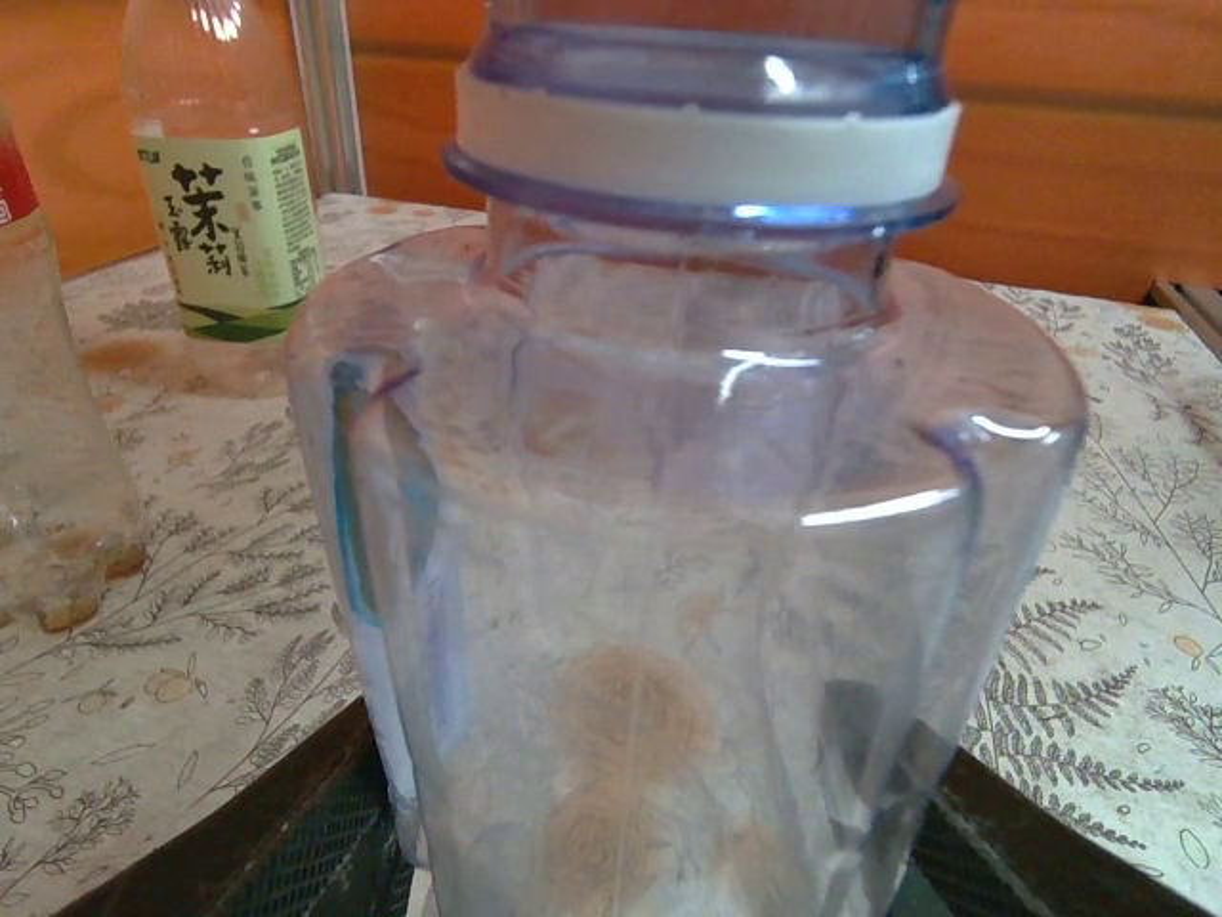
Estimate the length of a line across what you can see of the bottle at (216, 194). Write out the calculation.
True size ≈ 6.3 cm
Endpoints: (152, 203), (309, 183)
Size in pixels = √((309 - 152)² + (203 - 183)²) = 158 px
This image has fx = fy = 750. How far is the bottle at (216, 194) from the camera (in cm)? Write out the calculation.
Distance from the camera = focal length × true size / size in pixels = 750 × 6.3 / 158 = 29.9 cm
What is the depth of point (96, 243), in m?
0.543
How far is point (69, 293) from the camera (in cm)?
45.9
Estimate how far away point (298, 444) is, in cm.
32.3
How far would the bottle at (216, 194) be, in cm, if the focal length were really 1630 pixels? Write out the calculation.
Distance from the camera = focal length × true size / size in pixels = 1630 × 6.3 / 158 = 65.0 cm
